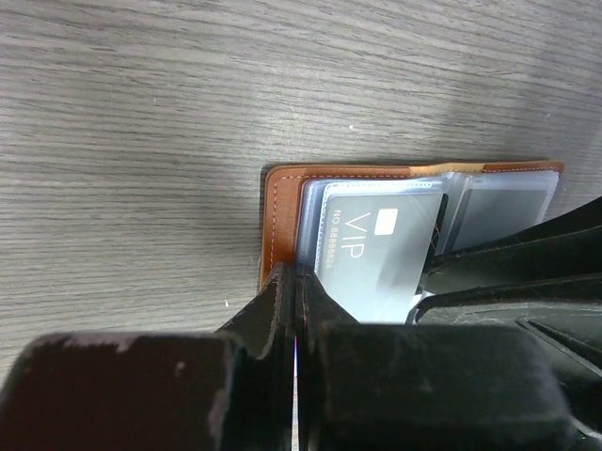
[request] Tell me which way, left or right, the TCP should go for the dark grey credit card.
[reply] From what I can see, right.
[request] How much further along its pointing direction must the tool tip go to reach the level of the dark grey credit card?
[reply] About 11mm along the axis.
